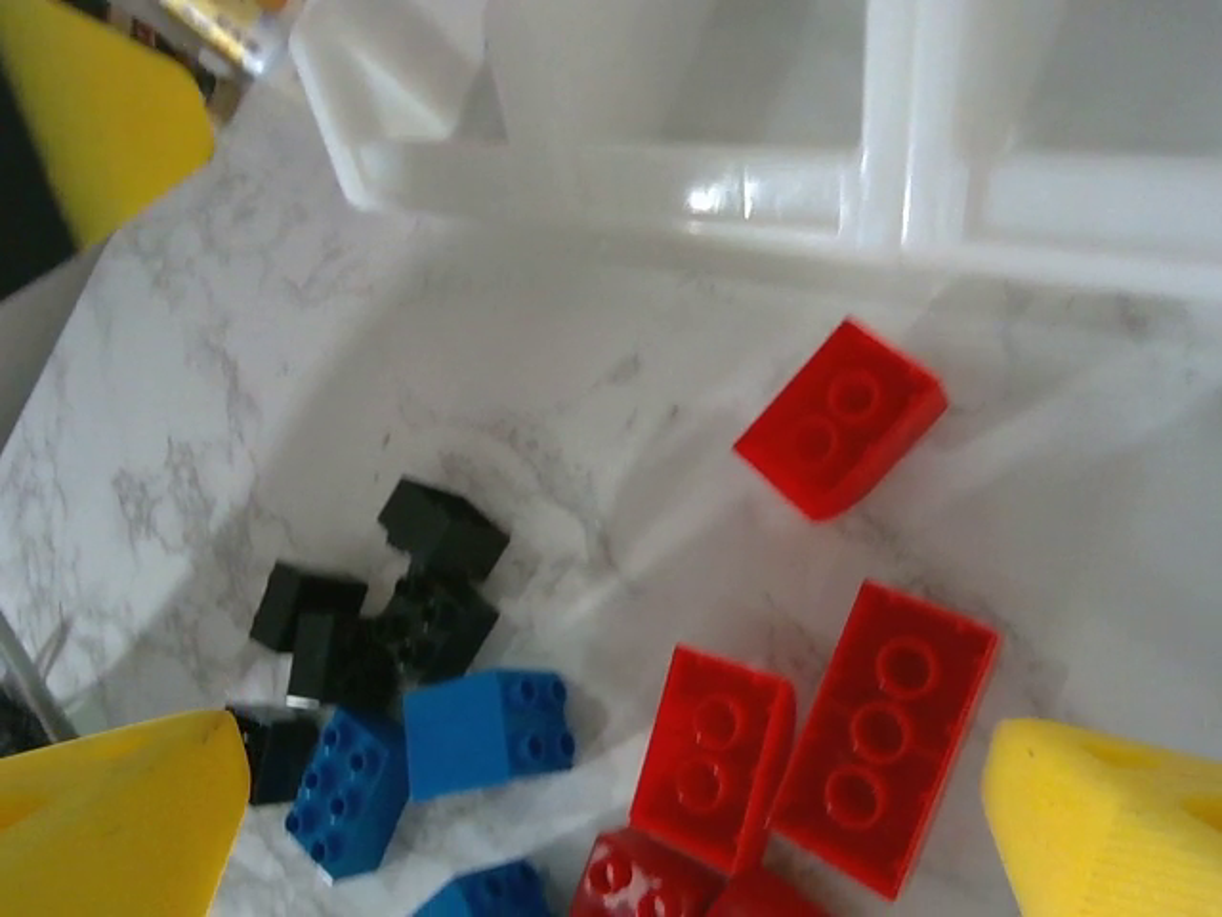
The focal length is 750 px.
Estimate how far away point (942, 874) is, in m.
0.177
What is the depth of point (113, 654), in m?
0.384
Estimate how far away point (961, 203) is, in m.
0.175
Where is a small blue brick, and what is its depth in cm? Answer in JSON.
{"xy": [350, 803], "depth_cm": 24.8}
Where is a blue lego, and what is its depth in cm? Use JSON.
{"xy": [485, 730], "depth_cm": 21.5}
